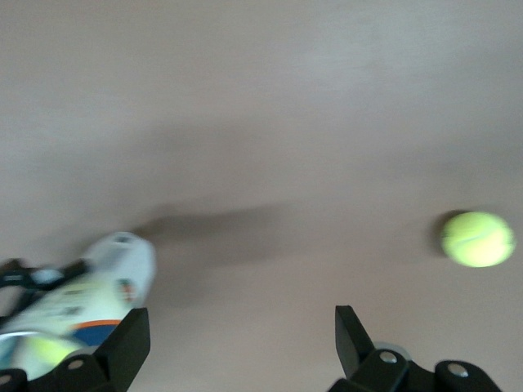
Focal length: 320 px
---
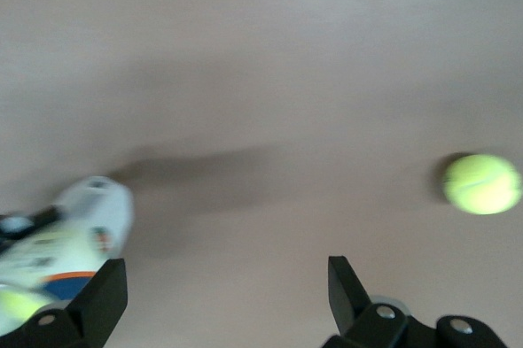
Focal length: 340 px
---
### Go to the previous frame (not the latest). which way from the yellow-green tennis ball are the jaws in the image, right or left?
left

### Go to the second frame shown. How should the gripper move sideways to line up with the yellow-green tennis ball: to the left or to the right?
right

